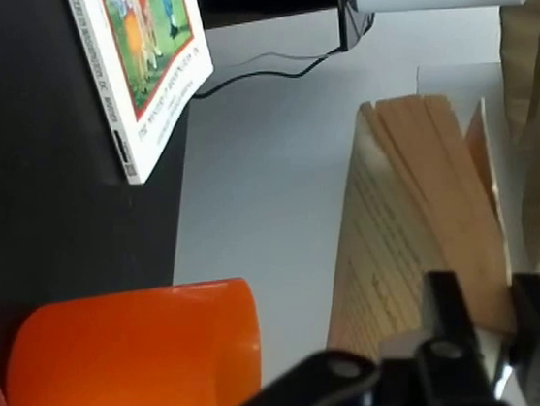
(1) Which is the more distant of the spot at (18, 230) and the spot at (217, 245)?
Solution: That would be the spot at (217, 245).
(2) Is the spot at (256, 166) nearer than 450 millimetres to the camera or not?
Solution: No.
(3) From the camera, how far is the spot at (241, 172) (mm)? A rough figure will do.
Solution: It's roughly 911 millimetres from the lens.
